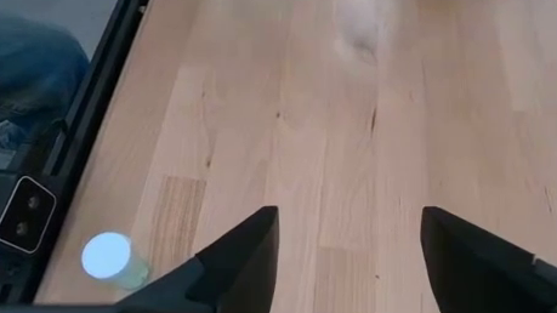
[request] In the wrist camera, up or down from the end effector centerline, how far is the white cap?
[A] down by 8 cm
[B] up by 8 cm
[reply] A
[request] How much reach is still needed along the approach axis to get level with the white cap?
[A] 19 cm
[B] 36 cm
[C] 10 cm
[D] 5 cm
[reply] C
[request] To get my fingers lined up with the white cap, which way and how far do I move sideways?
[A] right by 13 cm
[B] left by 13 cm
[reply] B
